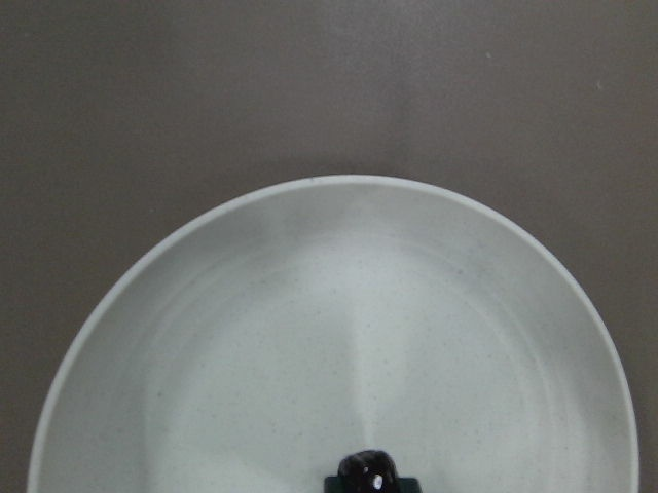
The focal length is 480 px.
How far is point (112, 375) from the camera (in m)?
0.152
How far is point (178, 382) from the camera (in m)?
0.166
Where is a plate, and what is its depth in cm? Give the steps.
Position in the image: (330, 317)
Endpoints: (78, 334), (608, 334)
Size in the image = 608 − 78 = 530 px
Physical size ≈ 17.7 cm
Depth = focal length × physical size ÷ size in the image = 480 × 17.7 ÷ 530 = 16.0 cm
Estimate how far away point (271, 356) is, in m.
0.173
